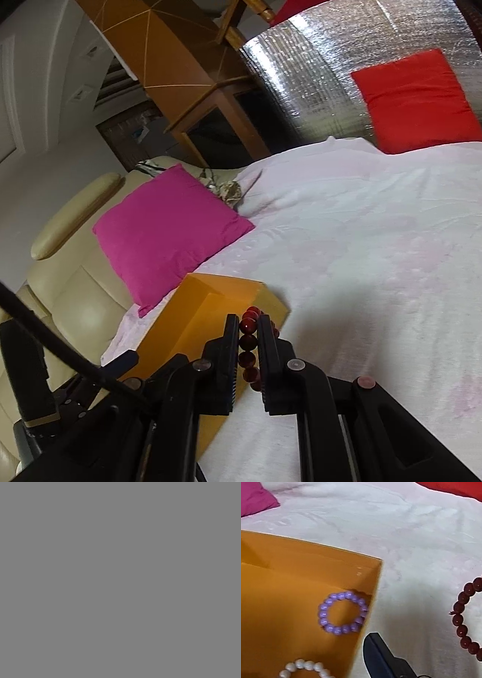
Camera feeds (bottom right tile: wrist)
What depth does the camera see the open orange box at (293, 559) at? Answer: Estimated at 0.271 meters.
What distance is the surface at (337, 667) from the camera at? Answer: 0.215 meters.
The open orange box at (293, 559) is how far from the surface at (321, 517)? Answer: approx 0.205 meters
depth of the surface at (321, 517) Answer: 0.448 meters from the camera.
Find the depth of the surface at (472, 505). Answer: It's about 0.591 meters away.
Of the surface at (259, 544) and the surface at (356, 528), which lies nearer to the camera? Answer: Pretty sure it's the surface at (259, 544).
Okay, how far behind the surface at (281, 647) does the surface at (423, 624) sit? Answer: About 0.056 meters.
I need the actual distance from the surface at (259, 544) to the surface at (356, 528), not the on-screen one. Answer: Around 0.201 meters, point to point.
